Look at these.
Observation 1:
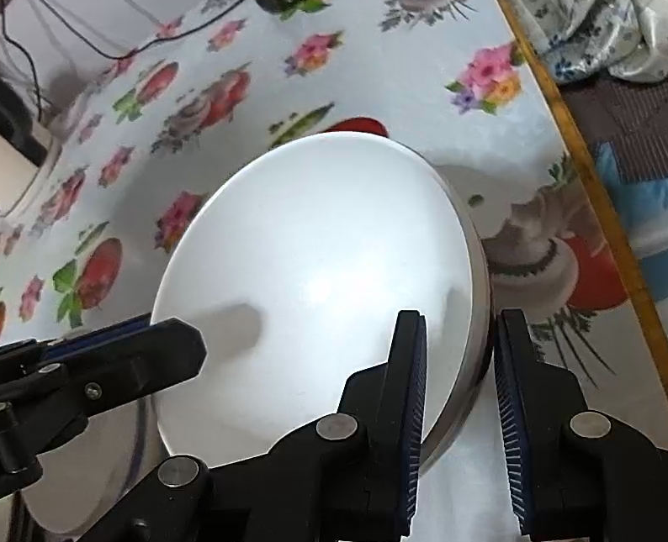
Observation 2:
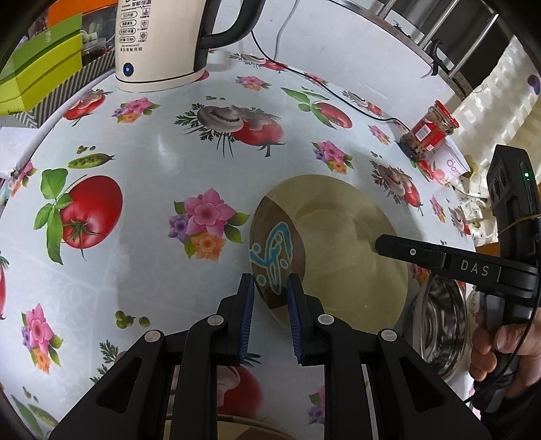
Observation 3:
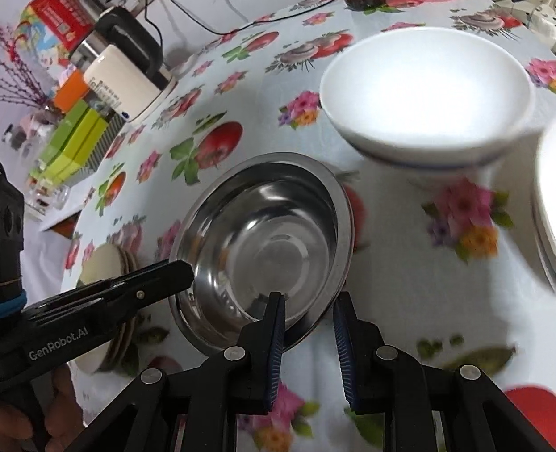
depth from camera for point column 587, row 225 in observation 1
0.196 m
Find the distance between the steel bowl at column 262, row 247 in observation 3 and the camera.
0.182 m
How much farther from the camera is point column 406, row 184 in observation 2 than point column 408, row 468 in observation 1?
0.197 m
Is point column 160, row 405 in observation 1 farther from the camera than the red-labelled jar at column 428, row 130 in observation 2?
No
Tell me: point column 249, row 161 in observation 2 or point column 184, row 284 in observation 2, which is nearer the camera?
Point column 184, row 284 in observation 2
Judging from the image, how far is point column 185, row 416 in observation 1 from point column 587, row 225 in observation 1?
0.171 m
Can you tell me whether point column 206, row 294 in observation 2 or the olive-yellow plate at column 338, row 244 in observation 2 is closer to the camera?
Point column 206, row 294 in observation 2
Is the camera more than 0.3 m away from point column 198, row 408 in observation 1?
No
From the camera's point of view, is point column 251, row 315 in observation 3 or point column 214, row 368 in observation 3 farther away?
Point column 251, row 315 in observation 3
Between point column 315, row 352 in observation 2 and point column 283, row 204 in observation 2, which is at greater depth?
Point column 283, row 204 in observation 2
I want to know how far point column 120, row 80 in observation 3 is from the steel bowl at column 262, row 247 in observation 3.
0.485 m
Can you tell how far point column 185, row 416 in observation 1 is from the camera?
0.155 m
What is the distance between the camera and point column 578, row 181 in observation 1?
0.204 m
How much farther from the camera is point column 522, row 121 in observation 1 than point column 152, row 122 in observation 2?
0.069 m
